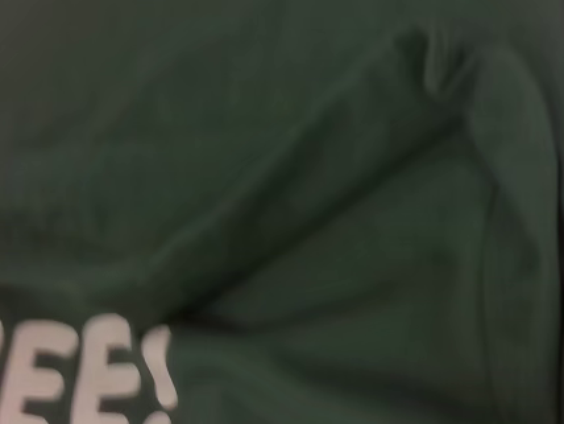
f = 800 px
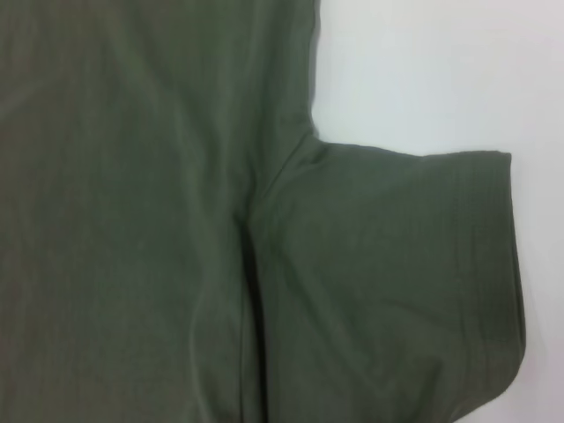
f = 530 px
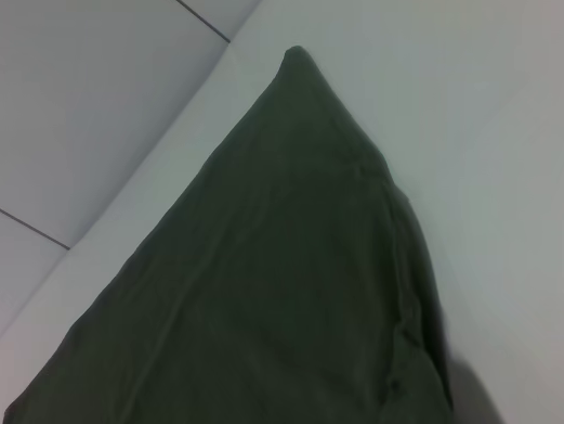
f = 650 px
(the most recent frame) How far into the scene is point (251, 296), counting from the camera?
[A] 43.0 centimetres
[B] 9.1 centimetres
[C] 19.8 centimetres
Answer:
A
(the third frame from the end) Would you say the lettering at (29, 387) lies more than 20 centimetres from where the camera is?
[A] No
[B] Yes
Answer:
B
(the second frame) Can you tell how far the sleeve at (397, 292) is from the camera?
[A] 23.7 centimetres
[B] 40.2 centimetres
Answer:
A
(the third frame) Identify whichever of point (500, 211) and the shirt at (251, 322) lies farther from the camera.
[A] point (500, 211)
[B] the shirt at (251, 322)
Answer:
B
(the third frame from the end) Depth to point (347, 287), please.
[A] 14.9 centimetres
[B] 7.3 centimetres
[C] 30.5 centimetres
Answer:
C
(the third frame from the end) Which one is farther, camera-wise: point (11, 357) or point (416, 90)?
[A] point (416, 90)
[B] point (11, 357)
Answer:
B
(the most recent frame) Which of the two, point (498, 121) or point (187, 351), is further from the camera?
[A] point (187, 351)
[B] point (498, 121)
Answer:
A
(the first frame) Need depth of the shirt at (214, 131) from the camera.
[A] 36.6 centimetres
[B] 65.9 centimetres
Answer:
A
